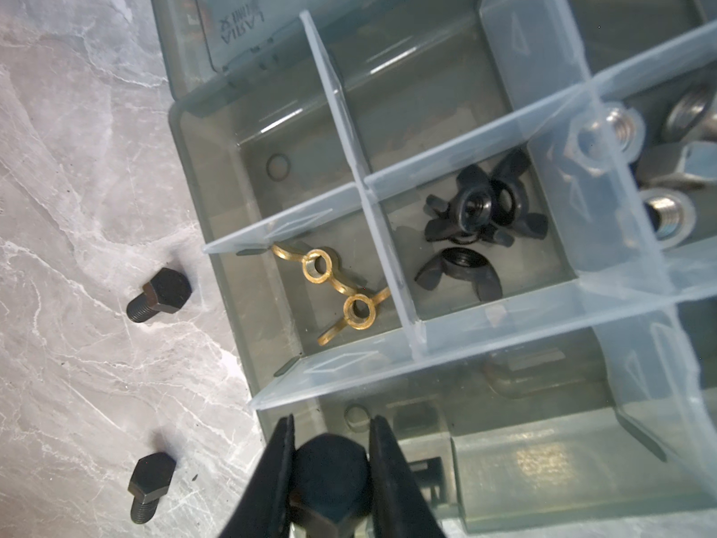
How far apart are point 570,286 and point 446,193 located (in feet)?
0.218

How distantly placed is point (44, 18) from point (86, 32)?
44mm

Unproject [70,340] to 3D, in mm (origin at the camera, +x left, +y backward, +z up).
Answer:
(221, -213, -51)

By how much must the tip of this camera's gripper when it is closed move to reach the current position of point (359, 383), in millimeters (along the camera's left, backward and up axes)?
(-9, -17, 9)

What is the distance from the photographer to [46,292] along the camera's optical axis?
21.5 centimetres

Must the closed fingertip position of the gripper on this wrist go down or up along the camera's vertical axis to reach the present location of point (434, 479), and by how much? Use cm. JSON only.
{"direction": "down", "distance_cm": 4.0}

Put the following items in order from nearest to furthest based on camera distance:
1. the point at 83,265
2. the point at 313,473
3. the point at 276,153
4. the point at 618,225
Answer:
the point at 313,473 → the point at 618,225 → the point at 276,153 → the point at 83,265

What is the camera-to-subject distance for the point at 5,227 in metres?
0.219

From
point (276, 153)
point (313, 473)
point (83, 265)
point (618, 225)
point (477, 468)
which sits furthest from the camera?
point (83, 265)

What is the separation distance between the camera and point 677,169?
0.120 metres

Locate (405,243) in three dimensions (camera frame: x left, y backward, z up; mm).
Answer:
(-24, -160, 13)

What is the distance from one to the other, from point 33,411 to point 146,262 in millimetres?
167

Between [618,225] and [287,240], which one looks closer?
[618,225]

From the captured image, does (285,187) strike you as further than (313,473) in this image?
Yes

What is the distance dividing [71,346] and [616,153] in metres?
0.329

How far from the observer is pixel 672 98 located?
138 mm

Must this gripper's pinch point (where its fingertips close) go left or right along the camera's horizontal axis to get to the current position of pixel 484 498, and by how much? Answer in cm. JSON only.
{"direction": "right", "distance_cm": 6.0}

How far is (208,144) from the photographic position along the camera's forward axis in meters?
0.149

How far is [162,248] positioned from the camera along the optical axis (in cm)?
19.2

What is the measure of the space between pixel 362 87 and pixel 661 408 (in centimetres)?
17.4

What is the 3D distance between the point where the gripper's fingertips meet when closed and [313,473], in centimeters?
1.5

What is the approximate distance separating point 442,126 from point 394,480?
0.470 ft

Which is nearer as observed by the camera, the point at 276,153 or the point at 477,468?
the point at 477,468

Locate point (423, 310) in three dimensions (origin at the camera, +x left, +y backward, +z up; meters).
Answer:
(-0.033, -0.160, -0.020)

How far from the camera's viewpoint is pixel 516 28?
118 mm

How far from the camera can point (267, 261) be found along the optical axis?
0.570ft

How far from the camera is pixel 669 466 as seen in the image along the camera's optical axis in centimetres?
11.6
